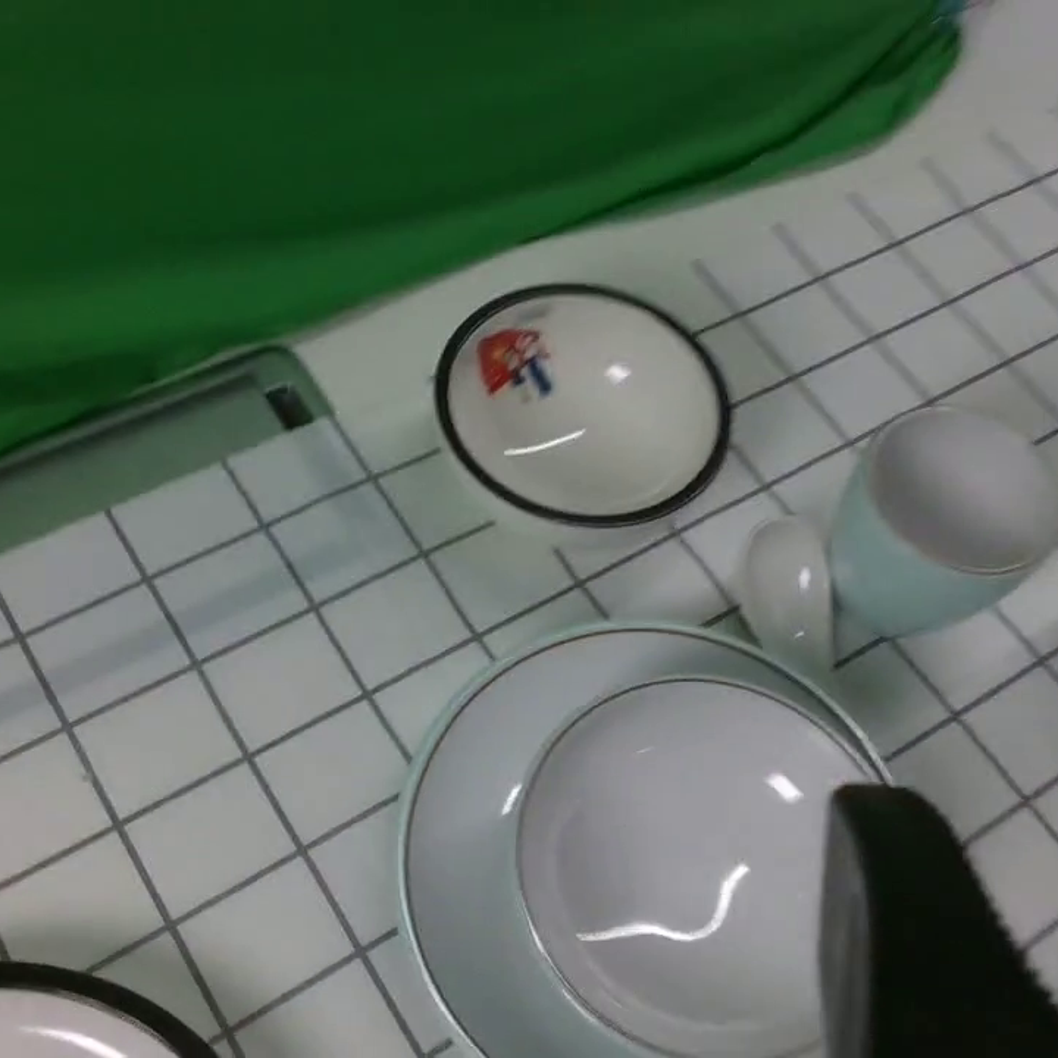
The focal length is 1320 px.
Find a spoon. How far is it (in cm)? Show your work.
Position in the image: (786, 556)
Edge pixels: (779, 518), (786, 662)
Size in pixels = √((786 − 779)² + (662 − 518)²) = 144 px
True size ≈ 5.5 cm
Depth = focal length × true size / size in pixels = 1320 × 5.5 / 144 = 50.4 cm
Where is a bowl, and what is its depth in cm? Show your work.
Position in the image: (584, 409)
Edge pixels: (442, 432), (721, 384)
Size in pixels = √((721 − 442)² + (432 − 384)²) = 283 px
True size ≈ 11.1 cm
Depth = focal length × true size / size in pixels = 1320 × 11.1 / 283 = 51.8 cm
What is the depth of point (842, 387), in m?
0.579
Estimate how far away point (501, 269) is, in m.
0.583
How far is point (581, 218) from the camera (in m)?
0.597
